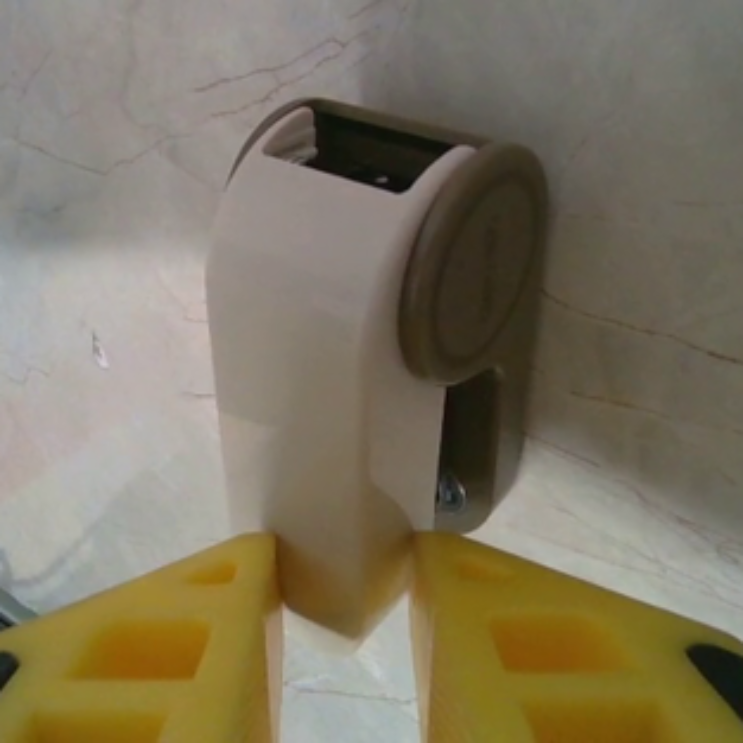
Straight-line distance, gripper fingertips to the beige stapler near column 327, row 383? 1.3 inches
